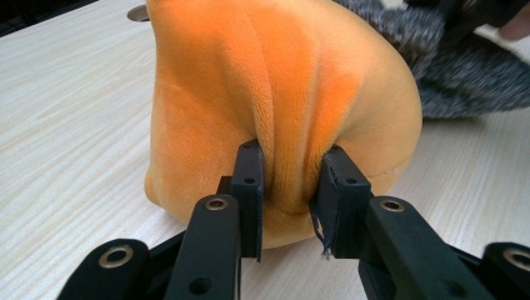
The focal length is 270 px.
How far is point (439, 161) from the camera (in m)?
0.186
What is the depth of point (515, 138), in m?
0.198
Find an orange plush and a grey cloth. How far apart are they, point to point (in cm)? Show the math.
Orange plush: at (280, 74), depth ≈ 10.3 cm
Grey cloth: at (471, 76), depth ≈ 15.7 cm
Gap across the image ≈ 11.5 cm
Depth gap = 15.7 - 10.3 = 5.4 cm
Total distance = √(gap across the image² + depth gap²) = √(11.5² + 5.4²) = 12.7 cm
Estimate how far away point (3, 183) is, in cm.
18.1
